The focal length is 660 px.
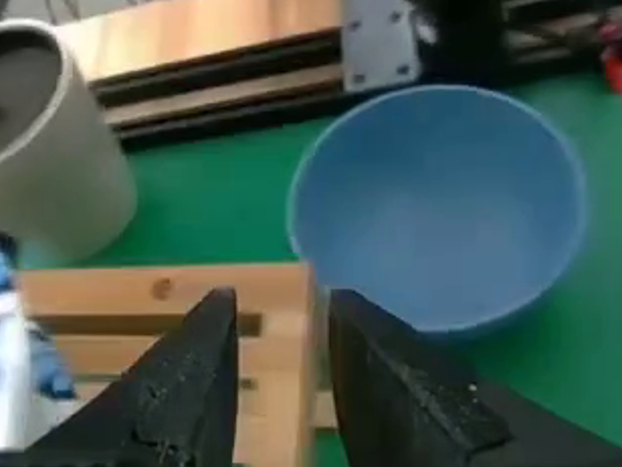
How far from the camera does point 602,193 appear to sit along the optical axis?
401 millimetres

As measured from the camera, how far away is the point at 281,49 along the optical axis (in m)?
0.498

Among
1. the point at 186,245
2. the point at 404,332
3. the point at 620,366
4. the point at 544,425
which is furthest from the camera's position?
the point at 186,245

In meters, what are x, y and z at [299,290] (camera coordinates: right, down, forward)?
(-0.005, 0.019, 0.225)

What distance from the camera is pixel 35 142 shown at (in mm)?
347

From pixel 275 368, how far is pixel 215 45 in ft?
1.264

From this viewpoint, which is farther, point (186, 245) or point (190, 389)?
point (186, 245)

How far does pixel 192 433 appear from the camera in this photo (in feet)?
0.203

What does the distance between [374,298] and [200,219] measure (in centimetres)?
14.5

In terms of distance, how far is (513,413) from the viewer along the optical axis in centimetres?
6.9

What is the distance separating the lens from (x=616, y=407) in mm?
345

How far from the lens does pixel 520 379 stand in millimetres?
361

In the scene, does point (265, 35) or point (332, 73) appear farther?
point (265, 35)

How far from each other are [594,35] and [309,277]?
30.6 cm

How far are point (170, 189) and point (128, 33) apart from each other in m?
0.187

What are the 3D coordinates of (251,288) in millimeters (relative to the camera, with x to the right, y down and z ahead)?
(-22, 19, 230)

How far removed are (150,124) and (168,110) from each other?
1.8cm

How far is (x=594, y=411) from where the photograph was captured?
0.346m

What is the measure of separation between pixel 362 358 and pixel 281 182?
0.376 meters

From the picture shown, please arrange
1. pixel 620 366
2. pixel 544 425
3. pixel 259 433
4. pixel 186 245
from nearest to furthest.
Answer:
pixel 544 425 < pixel 259 433 < pixel 620 366 < pixel 186 245

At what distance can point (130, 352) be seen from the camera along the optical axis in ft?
0.749

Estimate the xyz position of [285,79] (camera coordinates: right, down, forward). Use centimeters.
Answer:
(-2.0, -11.5, 48.8)

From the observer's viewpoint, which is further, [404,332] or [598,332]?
[598,332]
